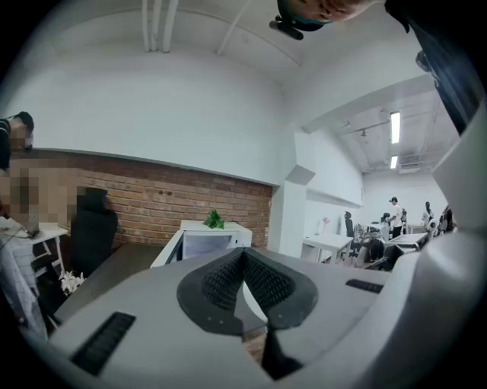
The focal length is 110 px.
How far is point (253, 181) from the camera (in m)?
1.13
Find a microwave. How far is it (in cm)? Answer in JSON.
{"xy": [204, 245], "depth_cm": 82.9}
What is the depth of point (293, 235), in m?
1.21
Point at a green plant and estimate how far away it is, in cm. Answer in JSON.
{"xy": [214, 219], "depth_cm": 70.5}
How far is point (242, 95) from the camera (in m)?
1.07
